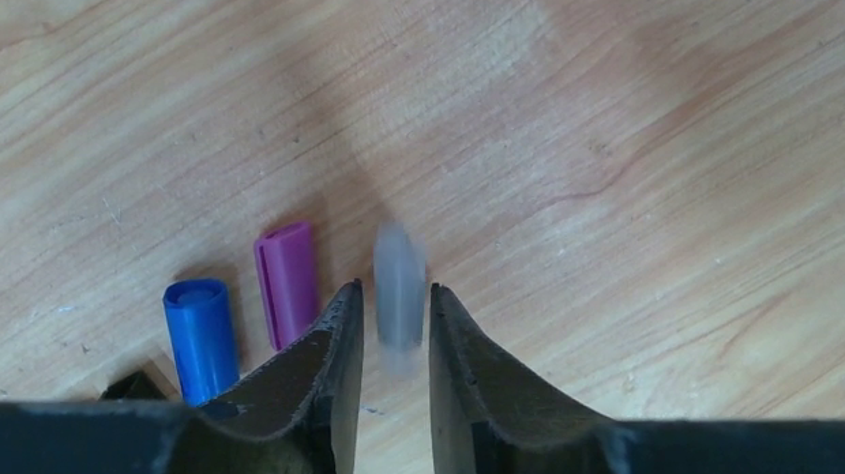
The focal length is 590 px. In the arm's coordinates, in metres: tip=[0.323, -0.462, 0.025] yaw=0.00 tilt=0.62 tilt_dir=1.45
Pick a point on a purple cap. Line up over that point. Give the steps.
Purple cap: pixel (285, 262)
Going straight down, the gripper lands at: (395, 287)
Gap right in the image ≈ -0.027 m
Gap up in the image ≈ 0.011 m
Image right, in the arm's axes = (cos(yaw), sin(yaw)) = (cos(0.00), sin(0.00)) = (1.000, 0.000)
Image up, in the arm's axes = (-sin(yaw), cos(yaw)) = (0.000, 1.000)
Move = gap right · image right + gap up · image up = -0.027 · (1.000, 0.000) + 0.011 · (0.000, 1.000) = (-0.027, 0.011) m
New position = tip + move = (0.323, -0.462) + (-0.027, 0.011) = (0.296, -0.451) m
Length of the move = √((-0.027)² + 0.011²) = 0.029 m
Already lined up (within 0.02 m)? 0.029 ≥ 0.02, so no
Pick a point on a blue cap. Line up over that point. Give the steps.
Blue cap: pixel (198, 311)
Going straight down, the gripper lands at: (395, 287)
Gap right in the image ≈ -0.048 m
Gap up in the image ≈ 0.000 m
Image right, in the arm's axes = (cos(yaw), sin(yaw)) = (cos(0.00), sin(0.00)) = (1.000, 0.000)
Image up, in the arm's axes = (-sin(yaw), cos(yaw)) = (0.000, 1.000)
Move = gap right · image right + gap up · image up = -0.048 · (1.000, 0.000) + 0.000 · (0.000, 1.000) = (-0.048, 0.000) m
New position = tip + move = (0.323, -0.462) + (-0.048, 0.000) = (0.275, -0.462) m
Length of the move = √((-0.048)² + 0.000²) = 0.048 m
Already lined up (within 0.02 m)? 0.048 ≥ 0.02, so no
